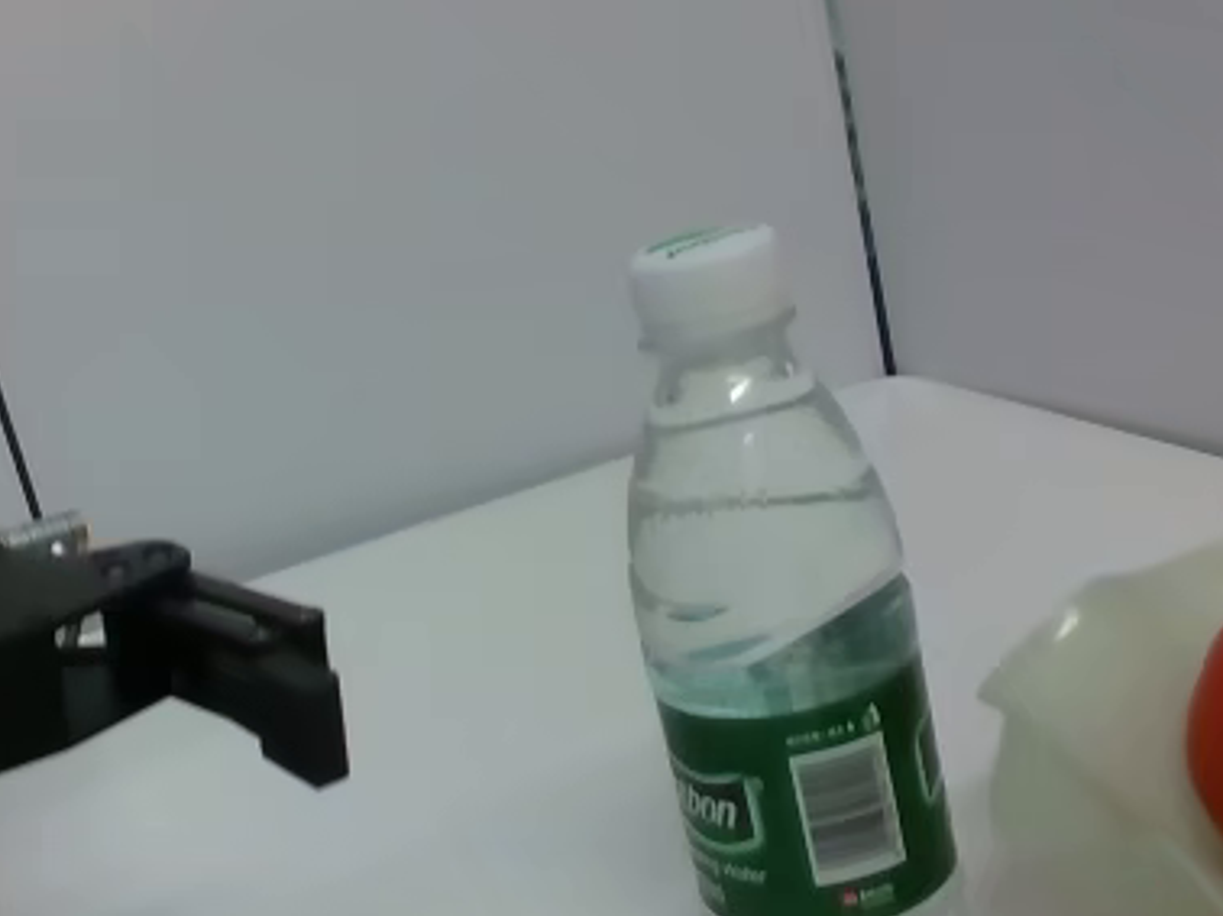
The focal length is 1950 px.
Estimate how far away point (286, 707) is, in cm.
35.6
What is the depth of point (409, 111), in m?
0.84
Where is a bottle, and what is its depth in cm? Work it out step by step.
Location: (771, 597)
Opposite edges: (644, 656), (910, 603)
Apparent size = sqrt((910 - 644)^2 + (656 - 603)^2) = 271 px
Physical size ≈ 5.7 cm
Distance from the camera = focal length * physical size / apparent size = 1950 * 5.7 / 271 = 41.0 cm
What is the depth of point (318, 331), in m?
0.86
